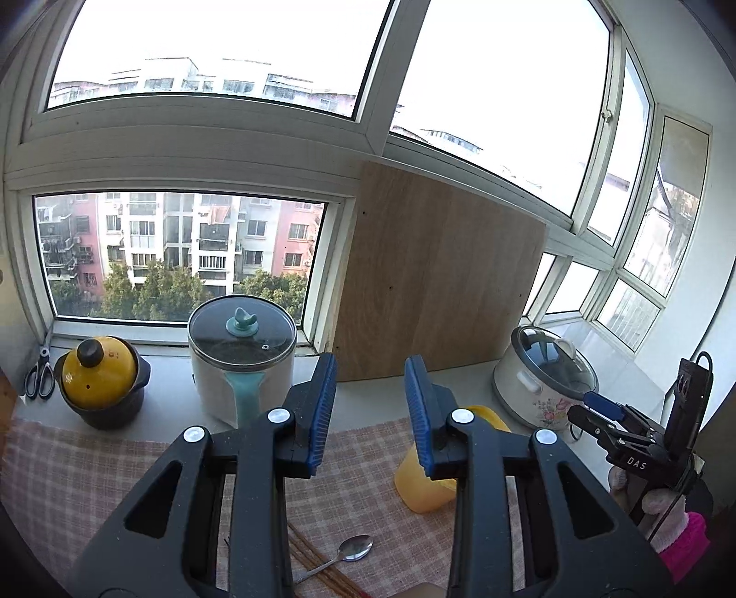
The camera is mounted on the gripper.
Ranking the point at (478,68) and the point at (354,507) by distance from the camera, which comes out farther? the point at (478,68)
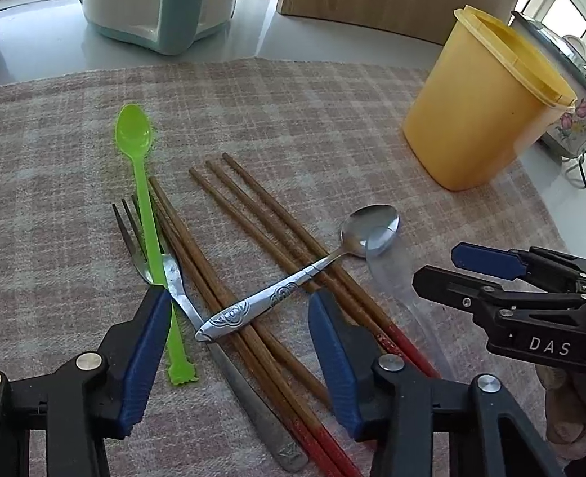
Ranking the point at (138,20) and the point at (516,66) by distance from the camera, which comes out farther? the point at (138,20)
